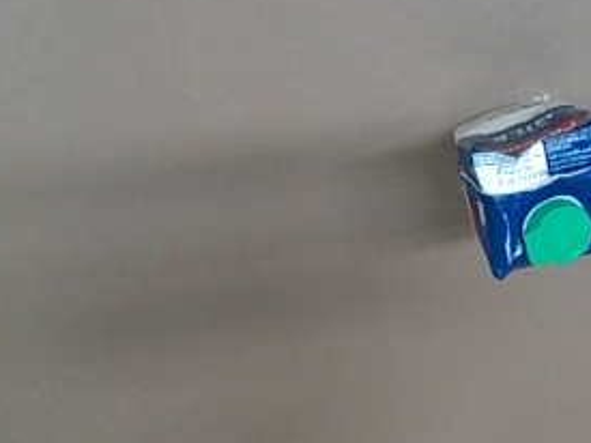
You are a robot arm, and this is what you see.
depth of the milk at x=546, y=205
Measure in inches. Number only.
15.1
depth of the point at x=407, y=248
Measure in inches. Number only.
24.1
depth of the point at x=353, y=82
Measure in inches. Number only.
23.2
depth of the point at x=136, y=82
Measure in inches. Number only.
24.2
